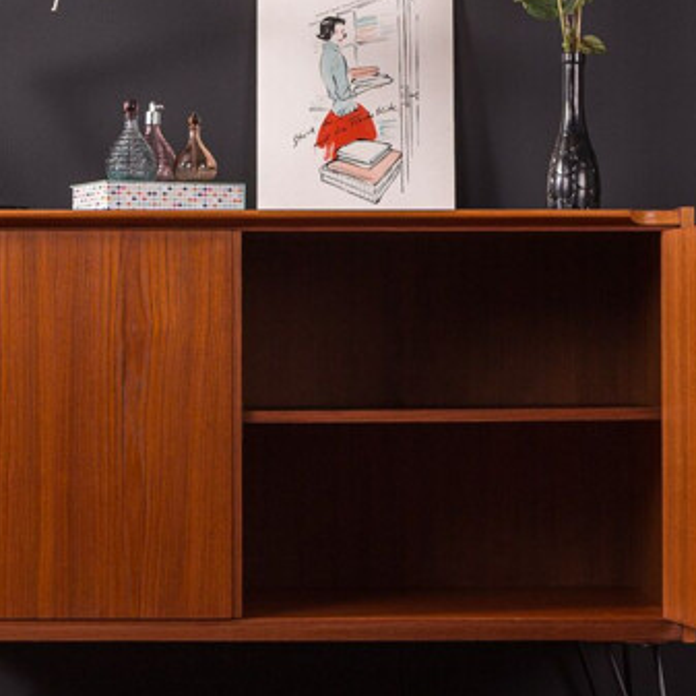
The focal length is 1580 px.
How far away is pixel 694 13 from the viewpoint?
3.33m

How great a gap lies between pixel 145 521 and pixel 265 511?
1.65 feet

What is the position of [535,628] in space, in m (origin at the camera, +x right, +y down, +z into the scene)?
(0.34, 0.50, 2.84)

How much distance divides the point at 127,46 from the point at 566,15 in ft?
2.98

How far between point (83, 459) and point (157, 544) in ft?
0.66

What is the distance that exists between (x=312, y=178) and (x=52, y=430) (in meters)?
0.81

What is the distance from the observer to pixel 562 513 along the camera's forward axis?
3289 millimetres

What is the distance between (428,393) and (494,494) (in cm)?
25

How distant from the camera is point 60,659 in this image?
3.28m

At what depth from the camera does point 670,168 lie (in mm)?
3318

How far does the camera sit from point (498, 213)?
2801 mm

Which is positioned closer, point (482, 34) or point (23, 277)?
point (23, 277)

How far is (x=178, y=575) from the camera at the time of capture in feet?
9.19

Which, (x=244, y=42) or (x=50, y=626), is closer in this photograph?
(x=50, y=626)

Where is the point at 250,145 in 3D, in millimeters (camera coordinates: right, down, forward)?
(-202, -421, 3286)

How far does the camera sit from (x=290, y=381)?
10.8ft

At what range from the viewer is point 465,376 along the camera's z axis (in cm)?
329

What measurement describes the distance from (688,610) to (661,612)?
0.34 feet

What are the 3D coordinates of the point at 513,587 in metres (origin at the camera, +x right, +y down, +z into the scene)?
(0.34, 0.49, 3.26)

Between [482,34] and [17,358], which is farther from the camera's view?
[482,34]

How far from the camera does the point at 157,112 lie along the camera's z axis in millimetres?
3085
